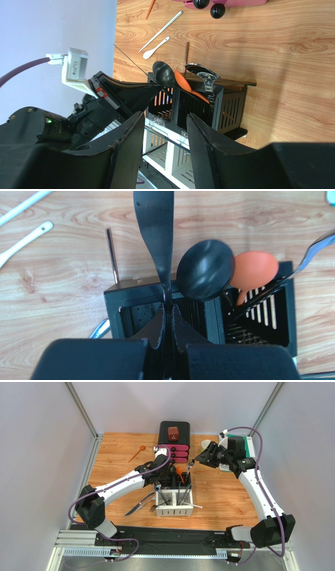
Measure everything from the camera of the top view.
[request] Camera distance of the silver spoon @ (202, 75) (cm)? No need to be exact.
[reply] around 21 centimeters
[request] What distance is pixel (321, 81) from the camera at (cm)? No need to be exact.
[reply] around 27 centimeters
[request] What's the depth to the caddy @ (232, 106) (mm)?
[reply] around 307 millimeters
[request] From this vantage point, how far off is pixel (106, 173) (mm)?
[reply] around 61 millimeters
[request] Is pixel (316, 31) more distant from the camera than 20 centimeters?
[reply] yes
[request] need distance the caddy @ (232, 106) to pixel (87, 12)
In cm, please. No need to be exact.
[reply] around 73 centimeters
